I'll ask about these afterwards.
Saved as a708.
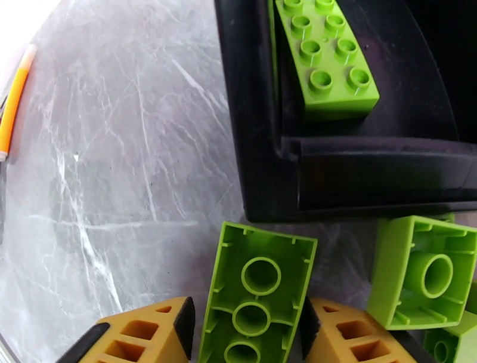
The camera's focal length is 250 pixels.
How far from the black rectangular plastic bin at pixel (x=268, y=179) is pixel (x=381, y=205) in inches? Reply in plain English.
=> From pixel (x=381, y=205) to the black rectangular plastic bin at pixel (x=268, y=179) it is 1.4 inches.
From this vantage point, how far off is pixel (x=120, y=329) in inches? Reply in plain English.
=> Pixel (x=120, y=329) lies at roughly 2.4 inches from the camera.
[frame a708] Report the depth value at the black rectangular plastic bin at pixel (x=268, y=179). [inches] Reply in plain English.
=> Relative to the camera, the black rectangular plastic bin at pixel (x=268, y=179) sits at a depth of 2.4 inches.
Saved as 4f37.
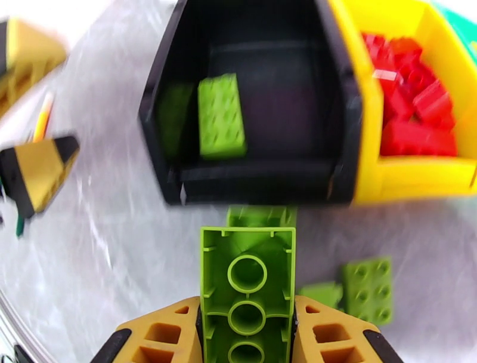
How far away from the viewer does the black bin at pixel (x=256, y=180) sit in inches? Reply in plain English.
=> The depth of the black bin at pixel (x=256, y=180) is 5.7 inches.
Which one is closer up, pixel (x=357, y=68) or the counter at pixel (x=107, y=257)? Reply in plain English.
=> Looking at pixel (x=357, y=68) and the counter at pixel (x=107, y=257), the camera sits closer to pixel (x=357, y=68).
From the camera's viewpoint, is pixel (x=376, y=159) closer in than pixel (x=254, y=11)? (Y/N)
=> Y
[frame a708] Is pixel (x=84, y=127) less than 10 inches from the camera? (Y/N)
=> Y
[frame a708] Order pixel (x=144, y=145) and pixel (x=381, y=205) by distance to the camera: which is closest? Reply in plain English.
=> Of pixel (x=144, y=145) and pixel (x=381, y=205), the lower depth value goes to pixel (x=381, y=205).
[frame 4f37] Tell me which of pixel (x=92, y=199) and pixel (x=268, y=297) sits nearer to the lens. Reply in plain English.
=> Between pixel (x=92, y=199) and pixel (x=268, y=297), the one that comes first in depth is pixel (x=268, y=297).
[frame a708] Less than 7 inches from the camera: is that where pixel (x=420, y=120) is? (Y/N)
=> Y
